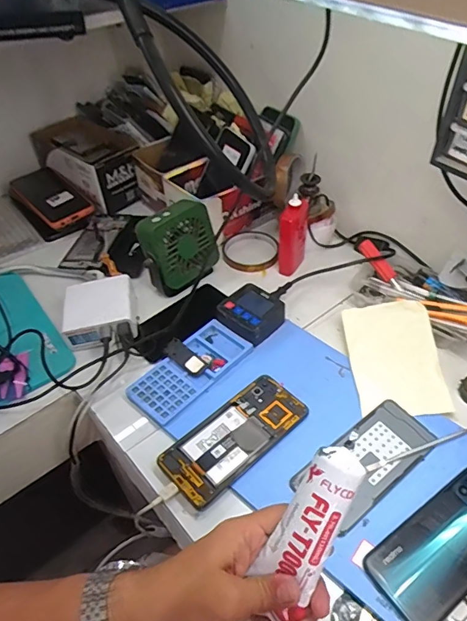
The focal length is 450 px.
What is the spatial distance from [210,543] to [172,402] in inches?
8.16

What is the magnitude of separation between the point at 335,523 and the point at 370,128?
0.518 m

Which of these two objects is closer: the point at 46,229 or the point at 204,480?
the point at 204,480

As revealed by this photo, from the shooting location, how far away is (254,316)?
0.568 meters

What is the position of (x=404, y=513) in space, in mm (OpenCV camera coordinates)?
(164, 196, 410)

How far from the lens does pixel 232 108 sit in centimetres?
81.6

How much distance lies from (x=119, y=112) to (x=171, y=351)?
0.489 meters

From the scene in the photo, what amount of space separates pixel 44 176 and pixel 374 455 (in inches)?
26.50

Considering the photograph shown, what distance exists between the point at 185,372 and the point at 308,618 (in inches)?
11.53

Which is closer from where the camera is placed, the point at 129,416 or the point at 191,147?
the point at 129,416

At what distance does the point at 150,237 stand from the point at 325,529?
414 mm

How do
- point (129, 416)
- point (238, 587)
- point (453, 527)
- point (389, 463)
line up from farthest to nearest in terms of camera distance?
1. point (129, 416)
2. point (389, 463)
3. point (453, 527)
4. point (238, 587)

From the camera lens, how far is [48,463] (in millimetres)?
578

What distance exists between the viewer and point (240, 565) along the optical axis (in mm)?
315

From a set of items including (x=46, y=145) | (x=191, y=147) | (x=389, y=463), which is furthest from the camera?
(x=46, y=145)

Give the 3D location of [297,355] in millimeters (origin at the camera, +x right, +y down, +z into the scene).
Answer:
(79, 57, 551)

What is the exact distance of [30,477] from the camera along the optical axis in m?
0.572

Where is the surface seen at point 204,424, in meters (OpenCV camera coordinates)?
(-0.031, 0.125, 0.484)

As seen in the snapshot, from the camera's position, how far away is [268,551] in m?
0.320

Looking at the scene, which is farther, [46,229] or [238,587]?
[46,229]

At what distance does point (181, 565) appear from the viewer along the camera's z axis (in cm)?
31.2

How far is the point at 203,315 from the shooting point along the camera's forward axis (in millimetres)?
647

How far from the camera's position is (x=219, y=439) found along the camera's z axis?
468 millimetres
